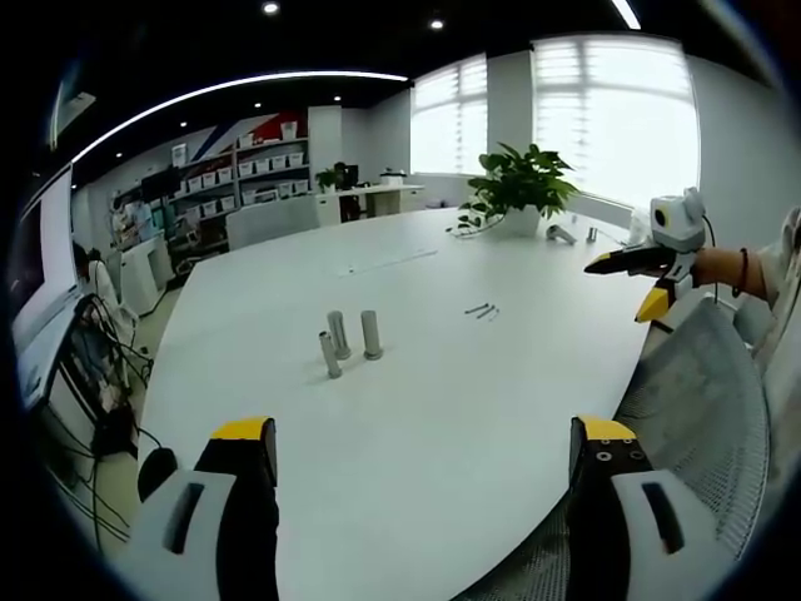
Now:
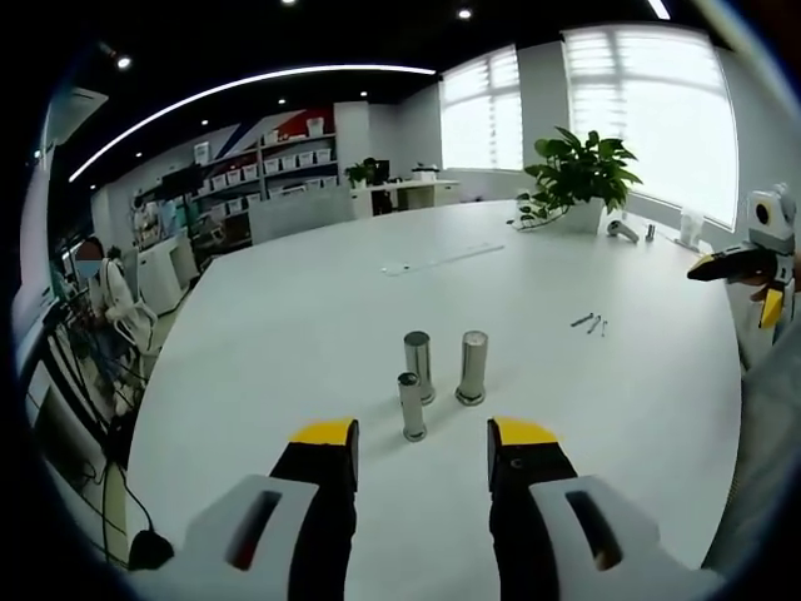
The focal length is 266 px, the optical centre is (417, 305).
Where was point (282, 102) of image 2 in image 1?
[258, 105]
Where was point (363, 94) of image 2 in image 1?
[337, 99]
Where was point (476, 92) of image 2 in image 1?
[445, 98]
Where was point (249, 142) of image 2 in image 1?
[225, 144]
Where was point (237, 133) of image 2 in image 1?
[213, 135]
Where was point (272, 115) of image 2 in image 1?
[248, 118]
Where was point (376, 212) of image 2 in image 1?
[343, 216]
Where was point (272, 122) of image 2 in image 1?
[247, 124]
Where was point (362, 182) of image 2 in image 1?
[331, 187]
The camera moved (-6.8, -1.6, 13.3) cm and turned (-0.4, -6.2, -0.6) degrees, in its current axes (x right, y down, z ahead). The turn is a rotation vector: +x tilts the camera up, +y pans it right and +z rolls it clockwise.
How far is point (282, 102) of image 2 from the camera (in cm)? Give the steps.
In image 1: (258, 105)
Lens distortion: too large to triangulate
Depth by eye ≈ 351.4 cm
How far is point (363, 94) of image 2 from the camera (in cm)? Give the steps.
In image 1: (337, 99)
Lens distortion: too large to triangulate
Depth by eye ≈ 412.0 cm
